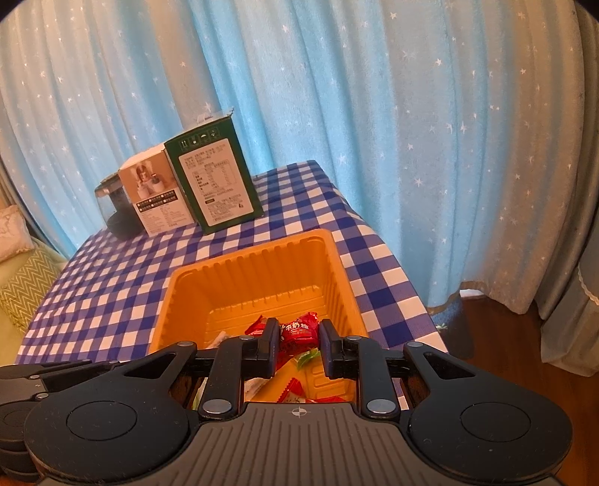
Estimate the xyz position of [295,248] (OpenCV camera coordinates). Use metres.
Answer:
(-0.003, -0.013, 0.349)

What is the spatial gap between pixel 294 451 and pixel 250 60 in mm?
784

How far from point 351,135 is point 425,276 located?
0.575 metres

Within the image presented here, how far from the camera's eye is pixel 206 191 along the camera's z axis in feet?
1.618

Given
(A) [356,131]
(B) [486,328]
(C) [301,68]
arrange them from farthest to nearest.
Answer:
(B) [486,328] → (A) [356,131] → (C) [301,68]

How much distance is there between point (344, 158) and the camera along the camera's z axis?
2.603 ft

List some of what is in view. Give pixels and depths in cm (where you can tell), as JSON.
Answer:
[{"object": "wooden floor", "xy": [505, 344], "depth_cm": 91.3}, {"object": "red candy", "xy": [298, 331], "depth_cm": 13.5}, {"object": "tray", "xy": [247, 247]}]

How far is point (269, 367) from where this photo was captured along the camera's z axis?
0.299ft

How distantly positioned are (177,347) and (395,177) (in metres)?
0.823

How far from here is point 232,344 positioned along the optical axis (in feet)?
0.298

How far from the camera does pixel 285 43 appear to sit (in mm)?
544

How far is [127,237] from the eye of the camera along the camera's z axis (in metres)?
0.644

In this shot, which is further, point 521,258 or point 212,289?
point 521,258

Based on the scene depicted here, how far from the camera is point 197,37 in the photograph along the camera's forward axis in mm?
528

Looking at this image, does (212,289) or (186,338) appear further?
(212,289)

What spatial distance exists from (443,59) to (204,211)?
69.2 centimetres

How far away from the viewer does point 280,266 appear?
1.169 ft

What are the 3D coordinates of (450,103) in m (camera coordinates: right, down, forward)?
(0.408, -0.416, 0.585)
